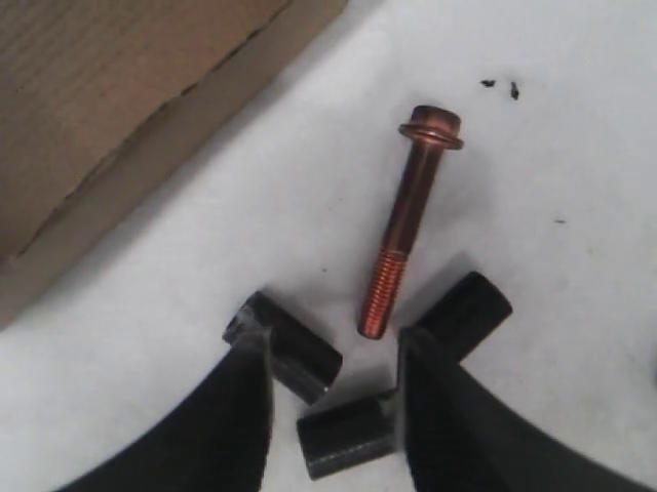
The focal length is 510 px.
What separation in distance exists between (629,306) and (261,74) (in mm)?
144

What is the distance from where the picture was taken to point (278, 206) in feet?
0.511

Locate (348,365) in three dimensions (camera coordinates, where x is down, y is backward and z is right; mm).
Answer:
(45, -161, 6)

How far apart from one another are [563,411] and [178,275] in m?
0.135

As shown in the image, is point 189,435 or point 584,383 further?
point 584,383

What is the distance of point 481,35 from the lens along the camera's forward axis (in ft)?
0.533

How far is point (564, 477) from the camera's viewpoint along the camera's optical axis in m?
0.062

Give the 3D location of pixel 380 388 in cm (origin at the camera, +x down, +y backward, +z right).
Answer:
(5.3, -16.3, 1.6)

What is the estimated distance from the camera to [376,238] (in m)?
0.160

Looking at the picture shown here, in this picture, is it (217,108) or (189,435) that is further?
(217,108)

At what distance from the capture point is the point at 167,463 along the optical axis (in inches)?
2.65

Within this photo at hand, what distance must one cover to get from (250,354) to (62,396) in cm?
8.3

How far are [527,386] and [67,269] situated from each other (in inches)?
5.87

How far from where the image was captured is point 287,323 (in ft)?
0.482

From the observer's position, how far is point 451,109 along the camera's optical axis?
162 mm

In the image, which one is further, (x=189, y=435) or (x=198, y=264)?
(x=198, y=264)

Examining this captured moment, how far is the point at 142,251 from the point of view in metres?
0.151

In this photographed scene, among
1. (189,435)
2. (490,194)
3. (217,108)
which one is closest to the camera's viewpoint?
(189,435)

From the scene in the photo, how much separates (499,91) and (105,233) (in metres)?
0.129

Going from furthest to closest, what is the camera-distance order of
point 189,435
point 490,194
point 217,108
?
point 490,194, point 217,108, point 189,435

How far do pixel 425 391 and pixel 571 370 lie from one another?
0.106 m

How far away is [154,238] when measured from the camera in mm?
151

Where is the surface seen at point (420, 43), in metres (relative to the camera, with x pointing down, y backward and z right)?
(-0.057, -0.160, 0.029)
